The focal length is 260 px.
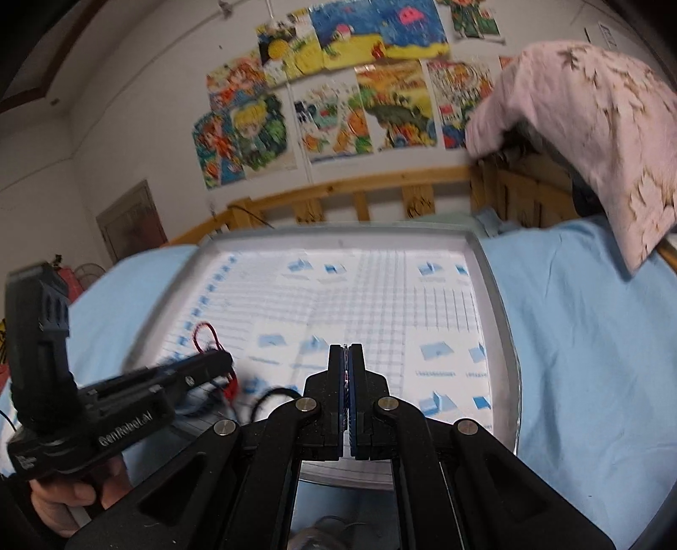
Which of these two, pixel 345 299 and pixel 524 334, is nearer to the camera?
pixel 524 334

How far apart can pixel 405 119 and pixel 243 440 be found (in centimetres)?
104.1

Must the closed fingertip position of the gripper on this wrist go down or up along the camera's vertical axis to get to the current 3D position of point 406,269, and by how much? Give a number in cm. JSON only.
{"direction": "up", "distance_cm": 5.3}

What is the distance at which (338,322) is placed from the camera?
23.6cm

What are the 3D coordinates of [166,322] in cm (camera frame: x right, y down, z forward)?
(-20.9, 4.5, 25.8)

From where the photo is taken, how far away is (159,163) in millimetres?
1070

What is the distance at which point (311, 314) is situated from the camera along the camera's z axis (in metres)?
0.247

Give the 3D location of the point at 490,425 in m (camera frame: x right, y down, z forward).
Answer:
(0.108, 0.101, 0.144)

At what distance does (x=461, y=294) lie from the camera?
235mm

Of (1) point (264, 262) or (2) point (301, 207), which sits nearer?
(1) point (264, 262)

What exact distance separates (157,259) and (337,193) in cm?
76.0

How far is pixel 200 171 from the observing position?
1.070 metres

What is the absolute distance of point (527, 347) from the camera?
16.6cm

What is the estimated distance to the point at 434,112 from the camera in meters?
0.773

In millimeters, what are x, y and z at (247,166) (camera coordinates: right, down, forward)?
(-417, -531, 1021)

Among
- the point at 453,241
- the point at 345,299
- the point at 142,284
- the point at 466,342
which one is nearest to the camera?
the point at 466,342

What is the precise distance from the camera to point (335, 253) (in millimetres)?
308

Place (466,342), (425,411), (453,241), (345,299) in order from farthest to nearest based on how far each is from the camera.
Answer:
1. (453,241)
2. (345,299)
3. (466,342)
4. (425,411)

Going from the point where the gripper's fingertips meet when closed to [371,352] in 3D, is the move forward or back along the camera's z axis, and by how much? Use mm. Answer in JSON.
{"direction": "forward", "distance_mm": 79}

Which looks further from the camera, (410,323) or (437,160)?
(437,160)

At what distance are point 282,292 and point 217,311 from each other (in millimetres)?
79

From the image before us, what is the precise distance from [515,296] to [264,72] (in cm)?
117.0

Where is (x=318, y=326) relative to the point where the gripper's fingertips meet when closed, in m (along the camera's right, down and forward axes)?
(-0.022, 0.002, 0.106)

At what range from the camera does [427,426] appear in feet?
0.210

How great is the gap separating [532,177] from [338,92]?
749mm

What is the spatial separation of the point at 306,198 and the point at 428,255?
32.77 inches

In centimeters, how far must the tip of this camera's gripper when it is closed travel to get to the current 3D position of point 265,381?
10.8
